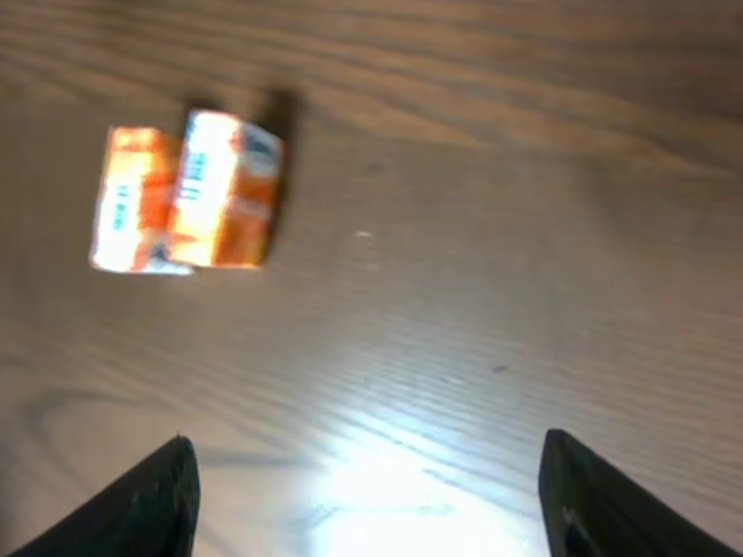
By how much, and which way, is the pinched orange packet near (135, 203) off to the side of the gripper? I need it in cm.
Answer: Just about 11.4 cm to the left.
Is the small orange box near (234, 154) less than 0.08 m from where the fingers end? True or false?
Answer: false
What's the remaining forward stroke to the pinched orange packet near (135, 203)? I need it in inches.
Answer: 7.5 in along the approach axis.
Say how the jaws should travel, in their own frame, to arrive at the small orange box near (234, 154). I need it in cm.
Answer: It's 6.0 cm to the left, 2.2 cm up and 18.2 cm forward in the gripper's frame.
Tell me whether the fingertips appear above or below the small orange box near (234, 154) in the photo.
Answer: The fingertips appear below the small orange box near (234, 154) in the photo.
